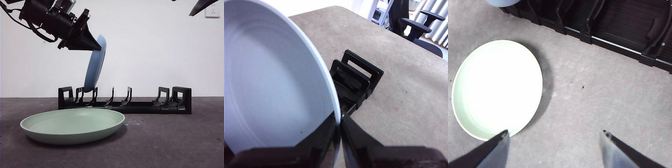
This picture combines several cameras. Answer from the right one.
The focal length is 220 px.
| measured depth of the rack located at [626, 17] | 39.1 centimeters |
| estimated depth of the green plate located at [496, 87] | 44.5 centimeters |
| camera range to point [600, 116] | 37.1 centimeters |
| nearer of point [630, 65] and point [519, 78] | point [630, 65] |
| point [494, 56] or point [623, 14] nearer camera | point [623, 14] |
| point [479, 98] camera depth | 45.0 centimeters |
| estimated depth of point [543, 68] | 42.5 centimeters |
